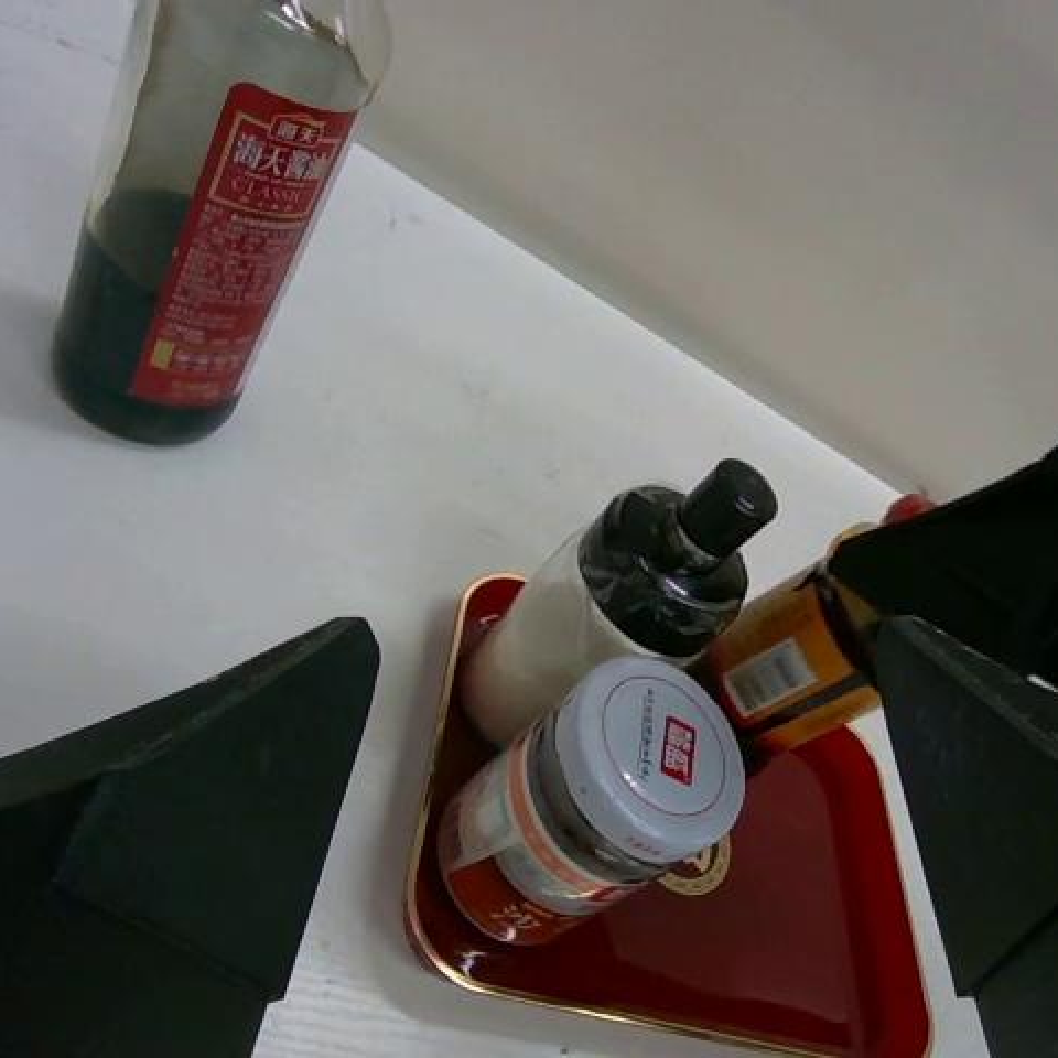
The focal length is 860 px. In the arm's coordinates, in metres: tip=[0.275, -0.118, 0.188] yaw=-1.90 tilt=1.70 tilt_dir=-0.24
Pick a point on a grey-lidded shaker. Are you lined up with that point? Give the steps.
Grey-lidded shaker: at (622, 759)
Where the gripper would land if lowered vertically: (261, 967)
Error right in the picture ≈ 0.054 m
Error up in the picture ≈ 0.039 m
Picture right, in the arm's axes = (cos(yaw), sin(yaw)) = (cos(-1.90), sin(-1.90)) = (-0.323, -0.946)
Picture up, in the arm's axes = (-sin(yaw), cos(yaw)) = (0.946, -0.323)
Move = error right * picture right + error up * picture up = 0.054 * (-0.323, -0.946) + 0.039 * (0.946, -0.323) = (0.019, -0.064) m
Target = tip + move = (0.275, -0.118) + (0.019, -0.064) = (0.294, -0.182) m
Length of the move = sqrt(0.019^2 + (-0.064)^2) = 0.067 m
Lined up (within 0.02 m)? 0.067 >= 0.02, so no
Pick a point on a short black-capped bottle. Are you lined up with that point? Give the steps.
Short black-capped bottle: at (622, 594)
Where the gripper would land if lowered vertically: (261, 967)
Error right in the picture ≈ 0.048 m
Error up in the picture ≈ 0.095 m
Picture right, in the arm's axes = (cos(yaw), sin(yaw)) = (cos(-1.90), sin(-1.90)) = (-0.323, -0.946)
Picture up, in the arm's axes = (-sin(yaw), cos(yaw)) = (0.946, -0.323)
Move = error right * picture right + error up * picture up = 0.048 * (-0.323, -0.946) + 0.095 * (0.946, -0.323) = (0.074, -0.076) m
Target = tip + move = (0.275, -0.118) + (0.074, -0.076) = (0.349, -0.194) m
Length of the move = sqrt(0.074^2 + (-0.076)^2) = 0.106 m
Lined up (within 0.02 m)? 0.106 >= 0.02, so no
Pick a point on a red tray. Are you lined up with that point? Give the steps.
Red tray: at (812, 924)
Where the gripper would land if lowered vertically: (261, 967)
Error right in the picture ≈ 0.221 m
Error up in the picture ≈ 0.069 m
Picture right, in the arm's axes = (cos(yaw), sin(yaw)) = (cos(-1.90), sin(-1.90)) = (-0.323, -0.946)
Picture up, in the arm's axes = (-sin(yaw), cos(yaw)) = (0.946, -0.323)
Move = error right * picture right + error up * picture up = 0.221 * (-0.323, -0.946) + 0.069 * (0.946, -0.323) = (-0.006, -0.231) m
Target = tip + move = (0.275, -0.118) + (-0.006, -0.231) = (0.269, -0.349) m
Length of the move = sqrt((-0.006)^2 + (-0.231)^2) = 0.231 m
Lined up (within 0.02 m)? 0.231 >= 0.02, so no
